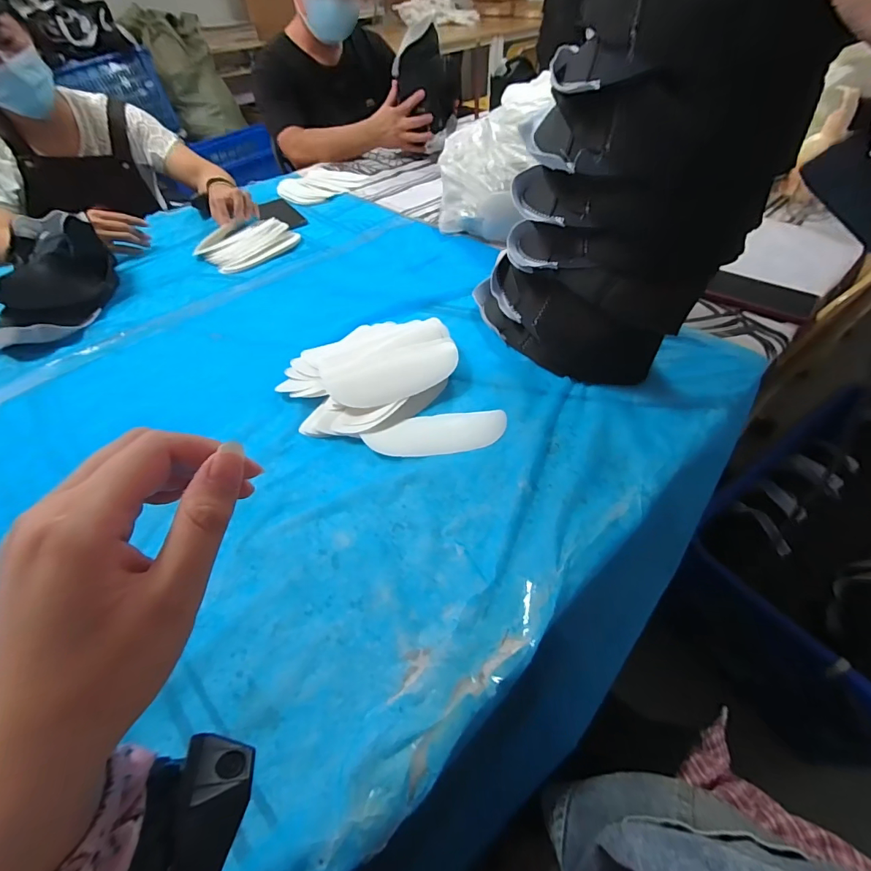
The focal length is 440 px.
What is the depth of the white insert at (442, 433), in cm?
51.4
